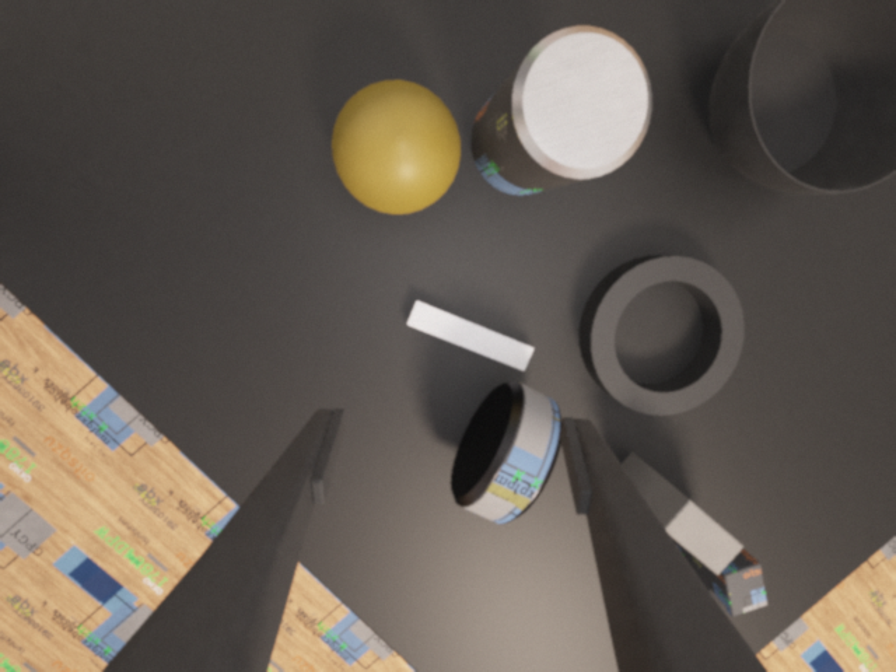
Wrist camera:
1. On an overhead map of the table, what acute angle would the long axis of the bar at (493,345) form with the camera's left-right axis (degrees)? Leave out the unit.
23
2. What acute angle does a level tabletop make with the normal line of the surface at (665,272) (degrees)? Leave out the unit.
90
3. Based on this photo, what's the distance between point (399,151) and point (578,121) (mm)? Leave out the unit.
93
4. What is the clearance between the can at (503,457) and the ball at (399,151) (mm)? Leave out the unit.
120
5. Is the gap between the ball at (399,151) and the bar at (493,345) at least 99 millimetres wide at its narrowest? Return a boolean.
False
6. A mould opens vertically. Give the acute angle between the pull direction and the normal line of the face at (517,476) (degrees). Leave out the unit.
1
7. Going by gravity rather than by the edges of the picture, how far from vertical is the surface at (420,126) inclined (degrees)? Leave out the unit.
69
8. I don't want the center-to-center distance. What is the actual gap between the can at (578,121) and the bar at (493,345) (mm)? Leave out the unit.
86
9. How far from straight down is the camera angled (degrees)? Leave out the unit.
12
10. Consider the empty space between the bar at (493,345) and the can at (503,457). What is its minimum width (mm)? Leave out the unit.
14
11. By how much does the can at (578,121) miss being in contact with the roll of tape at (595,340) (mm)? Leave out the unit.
73
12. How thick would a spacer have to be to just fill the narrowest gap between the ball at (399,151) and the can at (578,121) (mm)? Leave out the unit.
12
